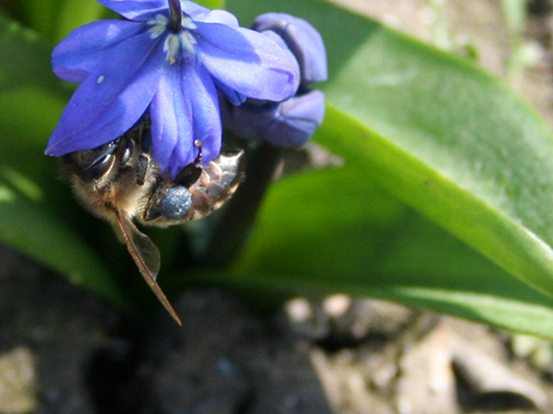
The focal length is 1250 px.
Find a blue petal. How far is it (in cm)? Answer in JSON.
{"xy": [110, 96], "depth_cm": 9.8}
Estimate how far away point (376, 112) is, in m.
0.133
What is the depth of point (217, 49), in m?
0.100
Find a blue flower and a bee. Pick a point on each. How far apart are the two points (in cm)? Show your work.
Blue flower: at (162, 68), depth ~ 10.0 cm
Bee: at (148, 193), depth ~ 11.1 cm
Gap in the image plane ~ 1.0 cm
Depth gap = 11.1 - 10.0 = 1.1 cm
Total distance = sqrt(gap in the image plane**2 + depth gap**2) = sqrt(1.0**2 + 1.1**2) = 1.5 cm
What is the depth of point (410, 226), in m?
0.142
